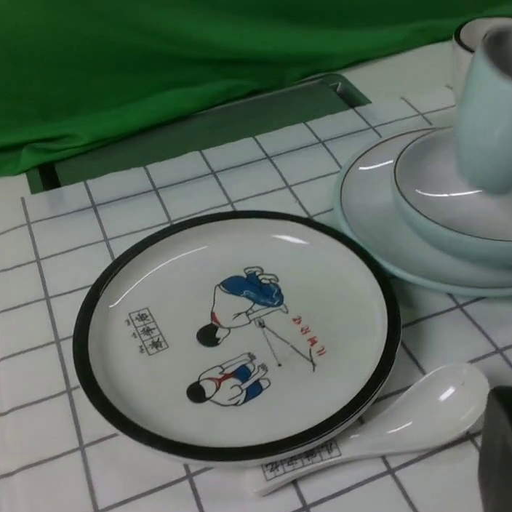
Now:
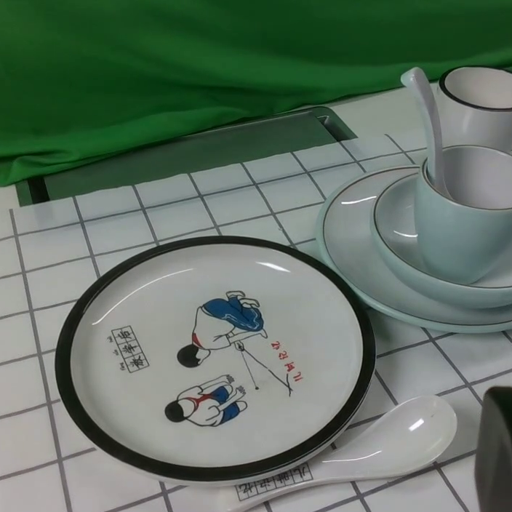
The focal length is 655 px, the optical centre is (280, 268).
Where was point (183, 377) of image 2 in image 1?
[203, 357]
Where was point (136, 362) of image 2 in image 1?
[155, 344]
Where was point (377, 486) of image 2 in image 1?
[408, 460]
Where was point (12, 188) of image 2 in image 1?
[23, 176]
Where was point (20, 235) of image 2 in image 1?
[33, 222]
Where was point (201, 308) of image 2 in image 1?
[219, 286]
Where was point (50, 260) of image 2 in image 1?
[64, 246]
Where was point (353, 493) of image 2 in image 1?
[383, 468]
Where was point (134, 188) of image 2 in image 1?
[146, 168]
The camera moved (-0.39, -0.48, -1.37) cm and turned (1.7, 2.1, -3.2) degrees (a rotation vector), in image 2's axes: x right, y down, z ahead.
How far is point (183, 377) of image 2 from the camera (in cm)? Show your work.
Match in image 1: (203, 357)
Lens distortion: small
Without the rotation = (203, 357) rotated by (-1.7, -2.1, 3.2) degrees = (173, 372)
Parallax in x = 173 - 183 = -10 px
Pixels from centre = 173 - 280 = -107 px
Depth = (focal length * move right - pixels from centre * move ahead) / parallax = (655 * (-0.39) - (-107) * (-1.37)) / (-10) = (-255.45 - 146.59) / (-10) = -402.04 / (-10) = 40.2 cm
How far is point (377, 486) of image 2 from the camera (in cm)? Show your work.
Match in image 1: (408, 460)
Lens distortion: small
Without the rotation = (408, 460) rotated by (-1.7, -2.1, 3.2) degrees = (373, 486)
Parallax in x = 373 - 377 = -4 px, too small to triangulate
Depth by eye: about 35.1 cm
